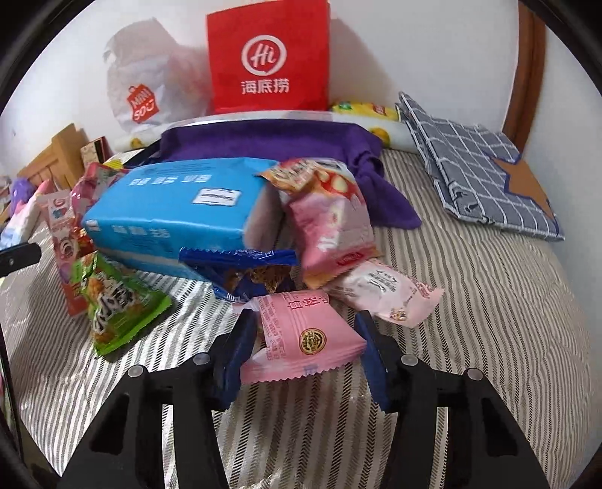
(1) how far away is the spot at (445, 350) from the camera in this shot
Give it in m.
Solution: It's roughly 0.119 meters from the lens.
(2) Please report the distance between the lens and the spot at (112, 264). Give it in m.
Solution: Approximately 0.113 meters.
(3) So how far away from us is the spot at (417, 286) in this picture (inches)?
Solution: It's 5.3 inches away.
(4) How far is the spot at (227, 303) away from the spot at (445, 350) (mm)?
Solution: I get 144 millimeters.
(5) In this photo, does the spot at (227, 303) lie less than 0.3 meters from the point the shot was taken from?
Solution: yes
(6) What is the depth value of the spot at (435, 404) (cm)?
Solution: 5.1 centimeters from the camera.
